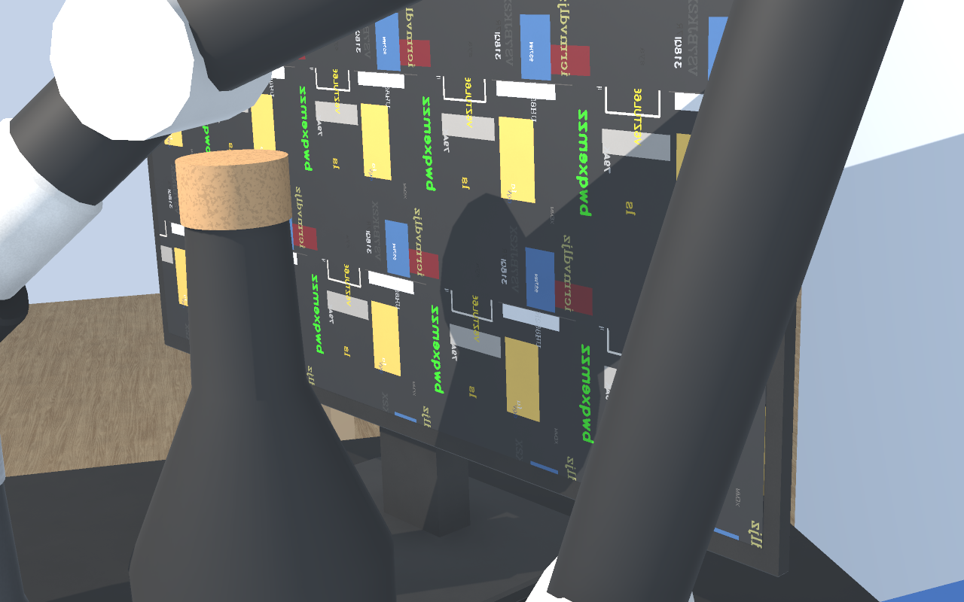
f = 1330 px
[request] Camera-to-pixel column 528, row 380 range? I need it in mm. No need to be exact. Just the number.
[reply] 707
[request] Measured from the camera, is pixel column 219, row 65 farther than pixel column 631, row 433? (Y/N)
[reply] Y
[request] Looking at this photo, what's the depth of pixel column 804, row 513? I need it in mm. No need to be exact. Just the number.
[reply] 1113
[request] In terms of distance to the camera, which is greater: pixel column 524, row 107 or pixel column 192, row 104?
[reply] pixel column 524, row 107
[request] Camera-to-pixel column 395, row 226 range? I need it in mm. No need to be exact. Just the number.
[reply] 768
